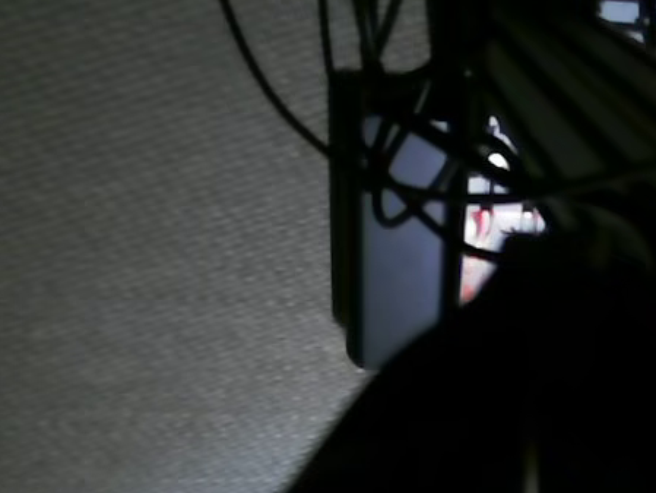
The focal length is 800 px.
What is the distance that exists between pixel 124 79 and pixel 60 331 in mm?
210

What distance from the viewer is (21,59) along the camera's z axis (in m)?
0.634

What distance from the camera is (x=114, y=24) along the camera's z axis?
2.039 feet

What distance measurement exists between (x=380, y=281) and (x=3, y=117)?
275 millimetres

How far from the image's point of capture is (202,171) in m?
0.655

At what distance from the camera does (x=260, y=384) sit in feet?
2.373

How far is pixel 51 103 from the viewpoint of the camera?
644mm

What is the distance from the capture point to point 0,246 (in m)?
0.686

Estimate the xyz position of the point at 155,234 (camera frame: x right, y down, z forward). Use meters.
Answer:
(-0.122, -0.005, 0.675)

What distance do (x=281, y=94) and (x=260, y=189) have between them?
0.074m

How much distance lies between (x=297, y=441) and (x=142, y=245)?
0.214 metres

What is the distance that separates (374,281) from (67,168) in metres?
0.230

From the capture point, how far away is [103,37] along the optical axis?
625 millimetres

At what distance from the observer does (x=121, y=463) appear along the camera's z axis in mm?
757

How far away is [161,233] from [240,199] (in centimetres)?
6.6

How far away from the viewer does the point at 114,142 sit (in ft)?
2.136

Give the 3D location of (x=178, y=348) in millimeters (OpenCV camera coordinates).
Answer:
(-116, 87, 712)

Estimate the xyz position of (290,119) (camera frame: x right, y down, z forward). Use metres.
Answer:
(-0.022, -0.091, 0.633)
